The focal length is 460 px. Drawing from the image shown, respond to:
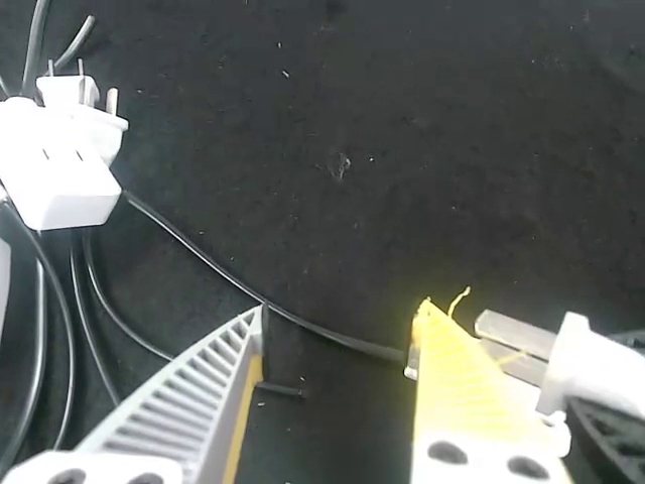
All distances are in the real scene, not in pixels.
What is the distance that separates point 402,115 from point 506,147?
0.184ft

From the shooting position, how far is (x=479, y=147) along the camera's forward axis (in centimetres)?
23.7

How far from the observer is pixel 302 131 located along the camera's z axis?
0.229 m

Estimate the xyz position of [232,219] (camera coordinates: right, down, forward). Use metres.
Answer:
(-0.035, -0.007, 0.202)

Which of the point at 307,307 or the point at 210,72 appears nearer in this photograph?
the point at 307,307

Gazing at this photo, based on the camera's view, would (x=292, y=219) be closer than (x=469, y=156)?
Yes

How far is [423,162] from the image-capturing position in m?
0.228

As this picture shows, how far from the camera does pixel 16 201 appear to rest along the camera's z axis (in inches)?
6.54

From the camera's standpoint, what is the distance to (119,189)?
0.177m

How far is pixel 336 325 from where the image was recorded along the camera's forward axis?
18.6 centimetres

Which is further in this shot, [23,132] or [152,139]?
[152,139]

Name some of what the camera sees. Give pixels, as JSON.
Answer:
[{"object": "black cord", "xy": [211, 262]}]

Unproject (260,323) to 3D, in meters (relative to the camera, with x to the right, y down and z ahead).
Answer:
(-0.013, 0.022, 0.116)

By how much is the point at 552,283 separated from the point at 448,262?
0.047 m

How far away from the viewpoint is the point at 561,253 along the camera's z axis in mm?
213

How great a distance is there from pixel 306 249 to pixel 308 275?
0.012 metres

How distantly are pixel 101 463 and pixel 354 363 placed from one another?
121 mm

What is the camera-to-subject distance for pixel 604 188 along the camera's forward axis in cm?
23.4
